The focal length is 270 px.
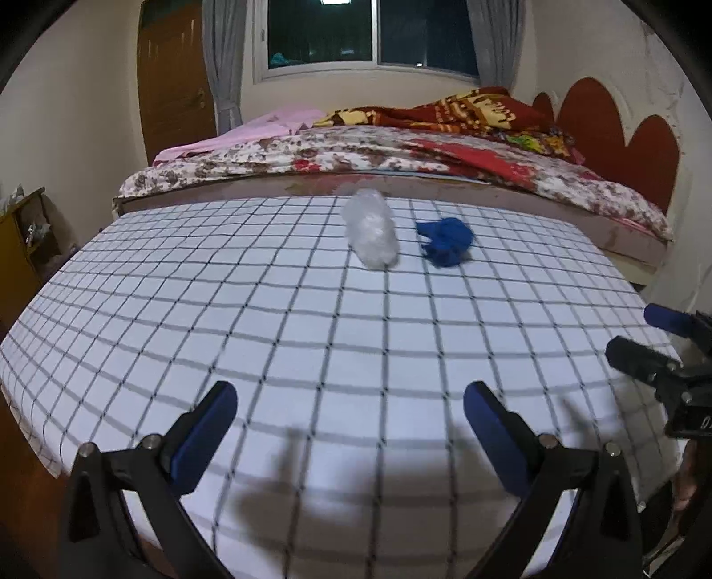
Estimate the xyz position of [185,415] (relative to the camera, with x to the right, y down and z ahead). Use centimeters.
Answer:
(-5.6, 3.9, 7.7)

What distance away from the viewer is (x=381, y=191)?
0.525 meters

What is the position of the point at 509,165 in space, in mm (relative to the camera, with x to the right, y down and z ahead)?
(379, -324, 494)

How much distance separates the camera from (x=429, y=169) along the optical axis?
0.497 meters

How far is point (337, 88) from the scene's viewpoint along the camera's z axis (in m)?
1.451

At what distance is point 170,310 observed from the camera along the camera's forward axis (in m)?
0.248

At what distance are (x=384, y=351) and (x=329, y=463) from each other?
0.324 ft

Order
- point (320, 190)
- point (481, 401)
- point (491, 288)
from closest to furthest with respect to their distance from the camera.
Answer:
1. point (481, 401)
2. point (491, 288)
3. point (320, 190)

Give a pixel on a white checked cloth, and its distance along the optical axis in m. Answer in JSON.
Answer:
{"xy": [311, 338], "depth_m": 0.223}

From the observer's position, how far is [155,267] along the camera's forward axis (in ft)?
1.025

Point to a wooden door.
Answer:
[174, 80]

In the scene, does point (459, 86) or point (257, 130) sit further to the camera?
point (459, 86)

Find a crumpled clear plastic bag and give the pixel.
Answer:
[371, 229]

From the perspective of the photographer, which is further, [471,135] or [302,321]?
[471,135]

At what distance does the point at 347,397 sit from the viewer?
0.594ft

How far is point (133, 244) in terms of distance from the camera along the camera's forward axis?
0.375m

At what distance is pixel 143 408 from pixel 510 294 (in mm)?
369

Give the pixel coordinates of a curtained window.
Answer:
(369, 35)

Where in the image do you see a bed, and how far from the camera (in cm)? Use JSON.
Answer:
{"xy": [400, 151], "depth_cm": 49.0}

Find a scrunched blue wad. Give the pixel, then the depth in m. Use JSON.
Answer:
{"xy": [445, 242], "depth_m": 0.285}

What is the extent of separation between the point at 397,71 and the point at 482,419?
6.863 ft

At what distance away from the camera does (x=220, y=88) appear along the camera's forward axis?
130.4 cm

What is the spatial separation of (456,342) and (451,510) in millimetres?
136
